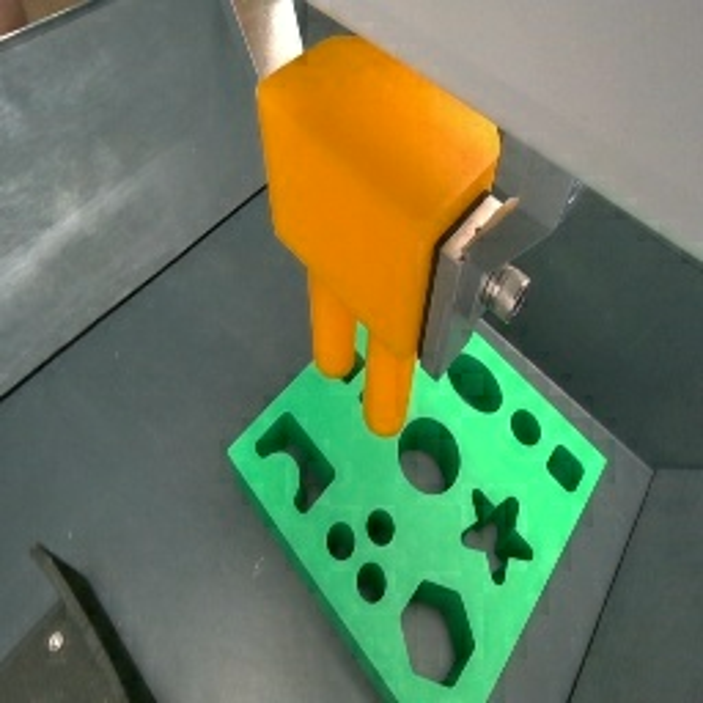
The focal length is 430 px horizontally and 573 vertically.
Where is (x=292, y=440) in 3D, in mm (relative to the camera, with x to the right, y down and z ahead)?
(-47, 62, 397)

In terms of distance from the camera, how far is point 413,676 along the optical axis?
28.8cm

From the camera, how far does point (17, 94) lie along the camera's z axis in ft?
1.367

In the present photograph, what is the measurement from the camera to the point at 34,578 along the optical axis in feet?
1.132

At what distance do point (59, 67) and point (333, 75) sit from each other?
441 mm

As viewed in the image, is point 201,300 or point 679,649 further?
point 201,300

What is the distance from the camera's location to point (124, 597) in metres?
0.343

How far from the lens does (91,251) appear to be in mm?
446

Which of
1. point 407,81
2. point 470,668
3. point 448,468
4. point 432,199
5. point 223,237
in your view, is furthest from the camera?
point 223,237

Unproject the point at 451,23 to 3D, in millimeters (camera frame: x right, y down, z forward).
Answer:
(18, -40, 69)

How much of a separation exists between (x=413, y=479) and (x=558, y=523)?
4.81 inches

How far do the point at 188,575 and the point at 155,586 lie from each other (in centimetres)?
2.6

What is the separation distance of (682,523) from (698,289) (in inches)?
5.88

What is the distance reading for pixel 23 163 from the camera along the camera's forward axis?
1.369 ft

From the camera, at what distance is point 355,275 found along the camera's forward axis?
13.7 cm

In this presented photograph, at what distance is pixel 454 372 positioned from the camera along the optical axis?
43.1 cm

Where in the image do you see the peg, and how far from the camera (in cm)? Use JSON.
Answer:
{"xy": [372, 207], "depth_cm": 11.7}

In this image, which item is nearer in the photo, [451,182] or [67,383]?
[451,182]
